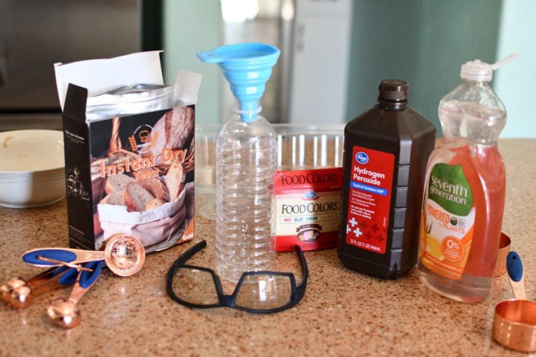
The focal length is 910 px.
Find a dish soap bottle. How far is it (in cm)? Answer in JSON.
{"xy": [465, 191], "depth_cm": 88.7}
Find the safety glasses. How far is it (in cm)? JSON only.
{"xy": [244, 292], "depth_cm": 92.3}
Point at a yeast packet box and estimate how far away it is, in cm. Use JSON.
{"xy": [127, 151], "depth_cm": 94.2}
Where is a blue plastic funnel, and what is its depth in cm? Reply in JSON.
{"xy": [245, 71], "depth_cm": 87.8}
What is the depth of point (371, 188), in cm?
93.7
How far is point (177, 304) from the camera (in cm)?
90.1
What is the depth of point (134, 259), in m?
0.96
